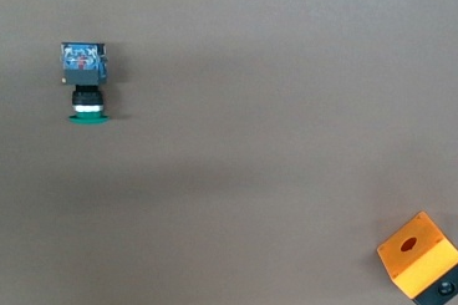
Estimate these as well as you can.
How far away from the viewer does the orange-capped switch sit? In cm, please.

50.2 centimeters

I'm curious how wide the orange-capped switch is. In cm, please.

9.2 centimeters

